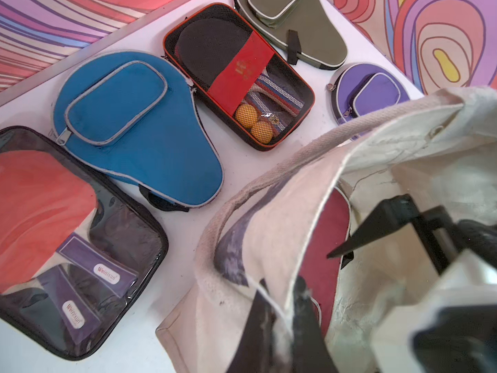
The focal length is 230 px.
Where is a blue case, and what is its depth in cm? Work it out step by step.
Pixel: (127, 125)
Edges: (68, 77), (222, 171)
Apparent size = sqrt((222 - 68)^2 + (171 - 77)^2) = 180 px
Actual size: about 27.6 cm
Distance = focal length * actual size / apparent size = 230 * 27.6 / 180 = 35.3 cm
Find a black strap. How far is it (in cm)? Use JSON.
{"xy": [157, 201], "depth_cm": 36.0}
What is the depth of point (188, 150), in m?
0.375
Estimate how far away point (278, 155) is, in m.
0.441
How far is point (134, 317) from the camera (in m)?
0.318
